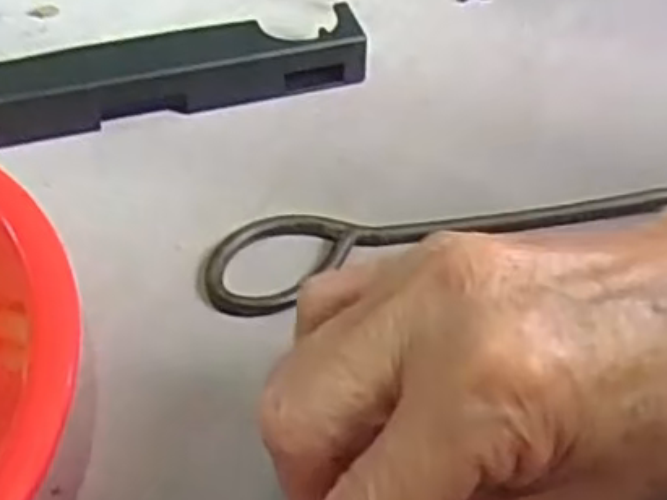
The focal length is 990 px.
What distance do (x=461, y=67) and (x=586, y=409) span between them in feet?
0.908

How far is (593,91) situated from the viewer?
428mm

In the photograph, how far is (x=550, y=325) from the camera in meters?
0.192

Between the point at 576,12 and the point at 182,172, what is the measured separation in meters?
0.210

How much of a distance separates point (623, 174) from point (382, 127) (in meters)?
0.099

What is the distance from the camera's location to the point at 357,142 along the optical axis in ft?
1.329

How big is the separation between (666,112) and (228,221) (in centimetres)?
19.3

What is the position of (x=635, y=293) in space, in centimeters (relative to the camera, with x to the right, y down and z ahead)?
(6.2, 0.9, 20.7)

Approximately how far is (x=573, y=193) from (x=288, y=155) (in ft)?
0.364

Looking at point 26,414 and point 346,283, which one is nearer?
point 346,283

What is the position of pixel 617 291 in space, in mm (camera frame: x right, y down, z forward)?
(58, 9, 205)

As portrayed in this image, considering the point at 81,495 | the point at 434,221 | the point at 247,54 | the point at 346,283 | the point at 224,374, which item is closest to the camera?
the point at 346,283

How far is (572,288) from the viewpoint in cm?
20.2

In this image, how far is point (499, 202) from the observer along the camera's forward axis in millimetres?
372

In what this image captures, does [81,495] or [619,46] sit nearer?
[81,495]

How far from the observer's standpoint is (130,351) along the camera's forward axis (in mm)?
326

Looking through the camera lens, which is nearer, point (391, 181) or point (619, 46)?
point (391, 181)

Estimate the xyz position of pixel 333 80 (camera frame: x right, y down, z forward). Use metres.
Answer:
(0.000, -0.073, 0.425)

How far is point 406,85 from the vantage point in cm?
43.7

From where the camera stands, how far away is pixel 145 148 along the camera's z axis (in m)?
0.404

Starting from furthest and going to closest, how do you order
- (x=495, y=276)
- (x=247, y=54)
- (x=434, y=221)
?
(x=247, y=54)
(x=434, y=221)
(x=495, y=276)

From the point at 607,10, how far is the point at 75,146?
25.5 cm

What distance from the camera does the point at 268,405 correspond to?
8.34 inches
